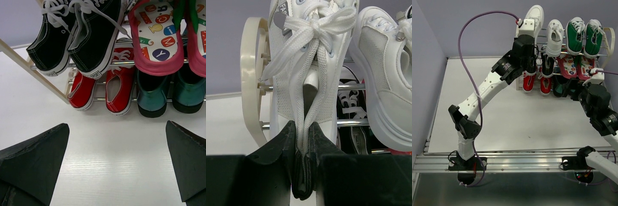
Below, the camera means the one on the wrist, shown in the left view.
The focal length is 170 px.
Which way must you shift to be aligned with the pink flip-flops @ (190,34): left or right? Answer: right
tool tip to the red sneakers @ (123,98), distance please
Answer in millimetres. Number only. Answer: 267
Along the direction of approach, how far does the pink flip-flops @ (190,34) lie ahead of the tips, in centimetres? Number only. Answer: 18.6
